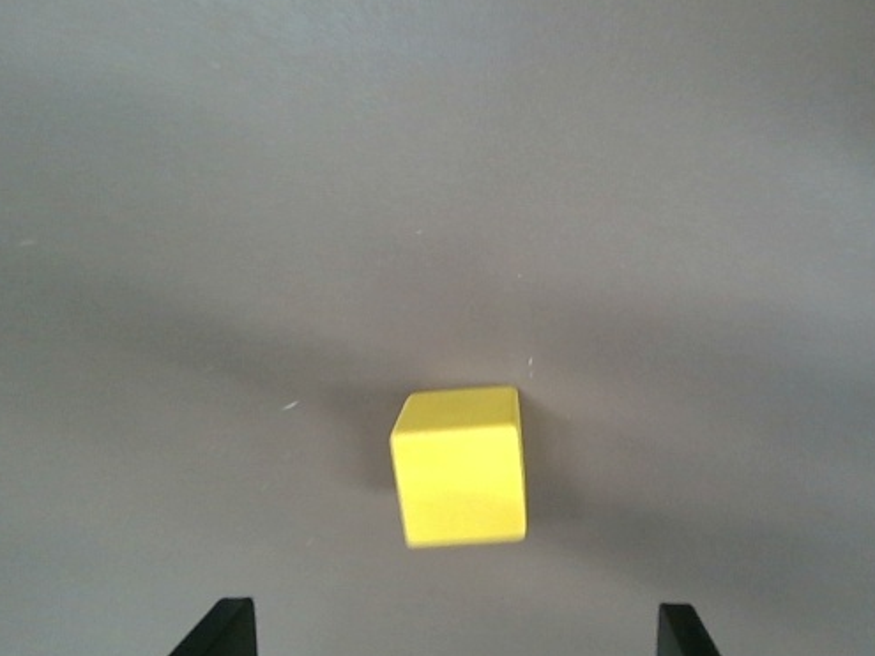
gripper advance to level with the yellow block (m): 0.104
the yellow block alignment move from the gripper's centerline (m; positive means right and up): [-0.007, 0.010]
